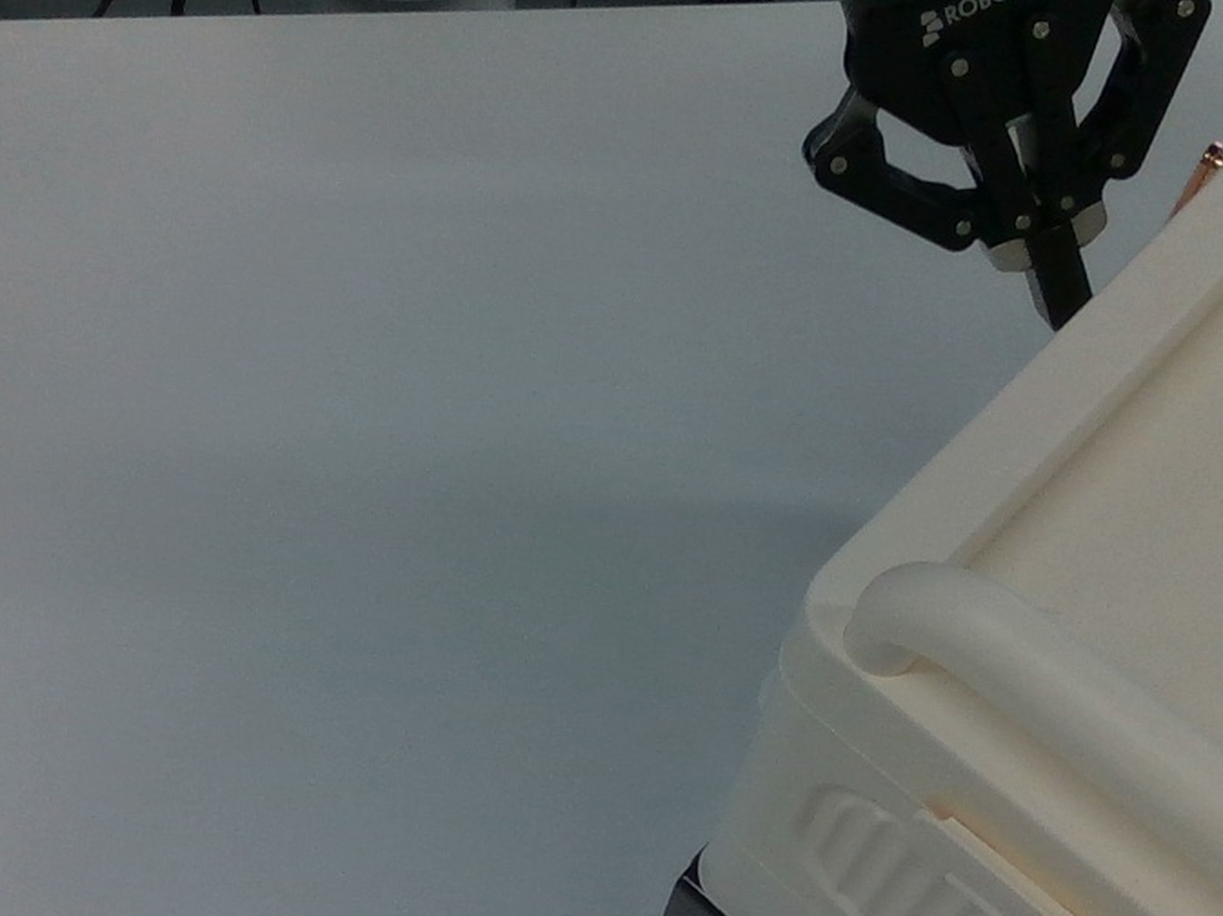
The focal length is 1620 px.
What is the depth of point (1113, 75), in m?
0.513
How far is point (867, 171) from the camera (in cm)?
51.0
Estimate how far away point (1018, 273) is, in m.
0.535
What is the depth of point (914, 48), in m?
0.491
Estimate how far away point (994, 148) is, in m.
0.502
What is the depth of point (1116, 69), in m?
0.511
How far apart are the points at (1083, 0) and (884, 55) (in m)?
0.060
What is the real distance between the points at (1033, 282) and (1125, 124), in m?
0.057
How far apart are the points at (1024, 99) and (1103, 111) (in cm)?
3.8
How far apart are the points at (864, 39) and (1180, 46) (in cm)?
9.6
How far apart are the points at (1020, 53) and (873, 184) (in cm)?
5.7
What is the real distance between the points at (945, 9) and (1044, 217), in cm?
8.4
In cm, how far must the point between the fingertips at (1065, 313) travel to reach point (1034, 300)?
1.7
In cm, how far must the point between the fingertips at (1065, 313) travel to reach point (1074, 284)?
1.8
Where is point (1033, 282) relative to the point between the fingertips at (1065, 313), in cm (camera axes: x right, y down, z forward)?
-1.5, -0.8, -1.3
